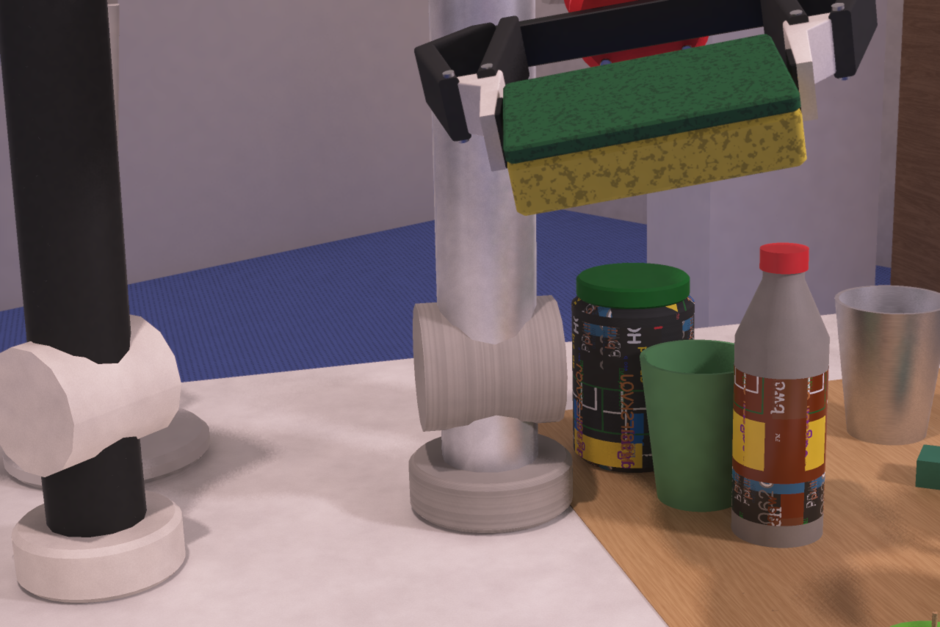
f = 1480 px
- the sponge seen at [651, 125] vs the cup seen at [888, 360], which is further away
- The cup.
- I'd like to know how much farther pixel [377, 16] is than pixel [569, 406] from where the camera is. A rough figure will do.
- Approximately 353 cm.
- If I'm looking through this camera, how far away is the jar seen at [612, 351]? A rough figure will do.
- Approximately 104 cm.
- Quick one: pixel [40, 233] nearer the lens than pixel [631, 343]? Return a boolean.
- True
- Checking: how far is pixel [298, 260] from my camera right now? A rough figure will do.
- Approximately 455 cm.
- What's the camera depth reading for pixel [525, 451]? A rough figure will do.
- Approximately 99 cm.
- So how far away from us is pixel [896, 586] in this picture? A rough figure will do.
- Approximately 88 cm.
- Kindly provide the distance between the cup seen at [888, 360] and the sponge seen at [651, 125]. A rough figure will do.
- Approximately 66 cm.
